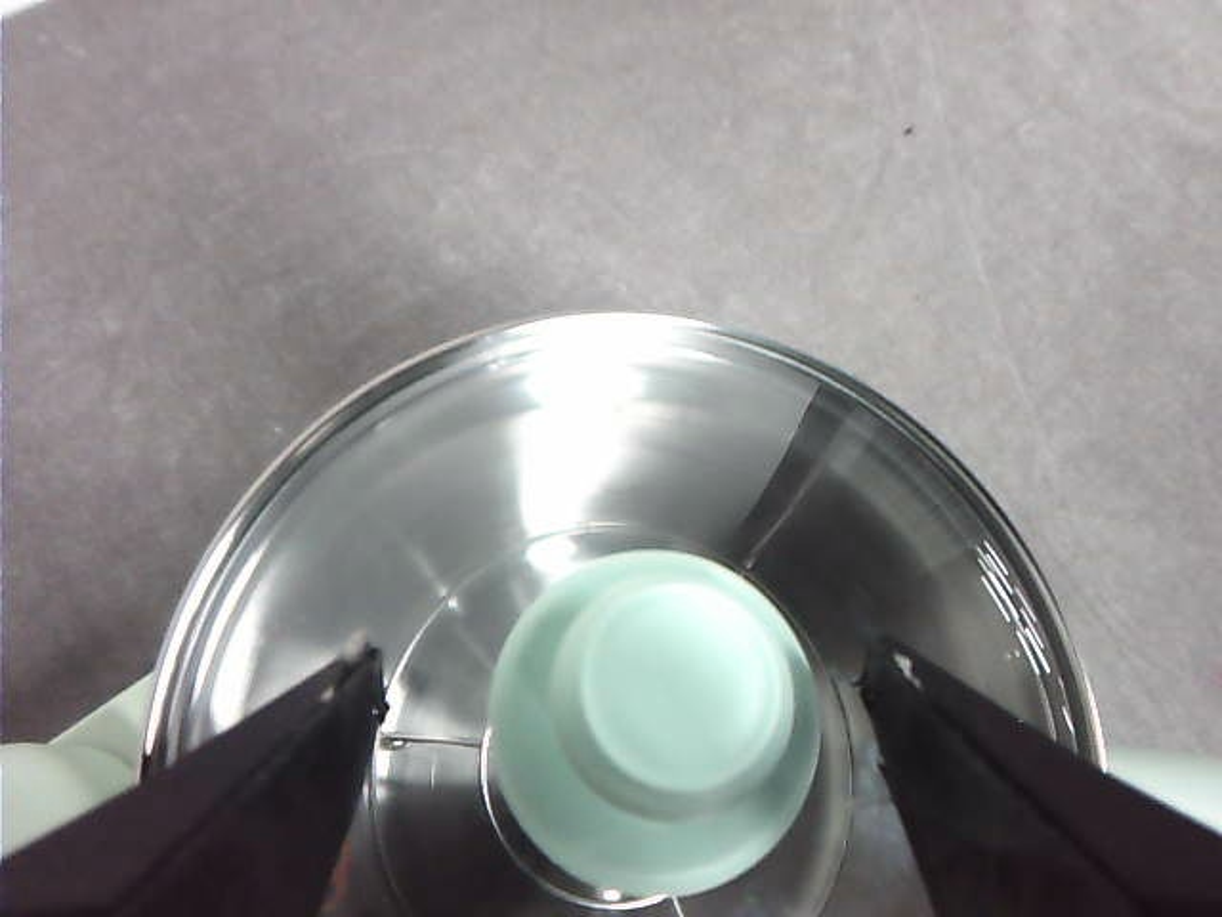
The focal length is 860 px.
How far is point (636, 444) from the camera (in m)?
0.185
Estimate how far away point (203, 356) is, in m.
0.324
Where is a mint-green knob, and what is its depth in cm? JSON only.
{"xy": [659, 705], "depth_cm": 10.8}
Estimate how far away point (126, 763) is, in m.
0.204
